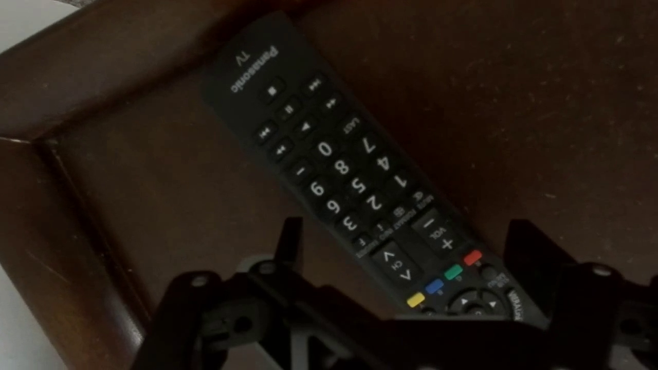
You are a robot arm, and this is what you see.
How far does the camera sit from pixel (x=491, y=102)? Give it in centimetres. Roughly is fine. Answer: 18
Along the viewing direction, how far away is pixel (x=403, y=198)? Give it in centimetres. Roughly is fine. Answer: 16
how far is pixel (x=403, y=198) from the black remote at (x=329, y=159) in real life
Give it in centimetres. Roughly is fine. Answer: 4
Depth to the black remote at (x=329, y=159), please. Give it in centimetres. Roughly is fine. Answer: 16
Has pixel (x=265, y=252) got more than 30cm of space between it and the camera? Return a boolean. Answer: false
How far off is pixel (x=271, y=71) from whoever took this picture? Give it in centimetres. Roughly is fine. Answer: 16
